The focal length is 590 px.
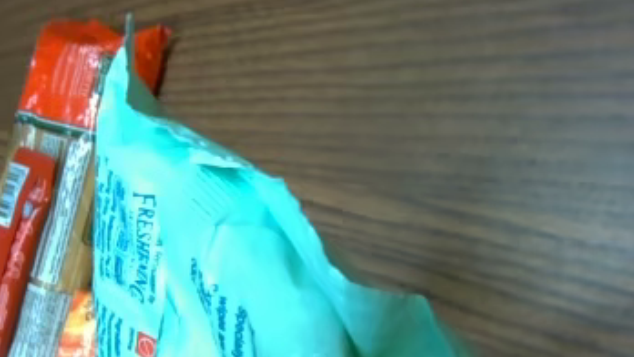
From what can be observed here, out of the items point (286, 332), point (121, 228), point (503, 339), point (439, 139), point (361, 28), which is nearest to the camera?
point (286, 332)

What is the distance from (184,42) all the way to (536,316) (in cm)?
22.1

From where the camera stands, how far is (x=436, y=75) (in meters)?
0.26

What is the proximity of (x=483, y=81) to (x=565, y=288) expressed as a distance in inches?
3.48

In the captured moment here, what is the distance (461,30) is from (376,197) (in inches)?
3.12

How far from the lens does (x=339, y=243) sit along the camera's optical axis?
0.857 ft

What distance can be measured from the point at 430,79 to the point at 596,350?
124 millimetres

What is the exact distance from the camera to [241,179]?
0.09m

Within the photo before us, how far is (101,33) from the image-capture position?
12.55 inches

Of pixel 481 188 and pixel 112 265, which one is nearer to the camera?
pixel 112 265

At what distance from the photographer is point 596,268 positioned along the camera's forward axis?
0.22 m

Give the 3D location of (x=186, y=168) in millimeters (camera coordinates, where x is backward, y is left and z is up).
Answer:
(-93, 21, 2)

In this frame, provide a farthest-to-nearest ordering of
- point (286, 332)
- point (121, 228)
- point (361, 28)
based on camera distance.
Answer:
point (361, 28) > point (121, 228) > point (286, 332)

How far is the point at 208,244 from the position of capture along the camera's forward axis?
8.8 centimetres

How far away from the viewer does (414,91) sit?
26.1cm

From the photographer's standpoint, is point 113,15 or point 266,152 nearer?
point 266,152

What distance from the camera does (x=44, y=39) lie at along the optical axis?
32.3cm

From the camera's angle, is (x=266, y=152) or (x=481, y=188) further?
(x=266, y=152)

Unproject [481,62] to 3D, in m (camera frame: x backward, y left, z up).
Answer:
(-0.252, -0.067, 0.047)

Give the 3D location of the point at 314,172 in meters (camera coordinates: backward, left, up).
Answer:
(-0.273, 0.002, 0.003)

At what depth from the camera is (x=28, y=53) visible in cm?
37.6

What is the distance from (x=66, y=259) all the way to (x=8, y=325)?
0.149 feet

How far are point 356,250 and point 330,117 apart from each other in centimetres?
6.3
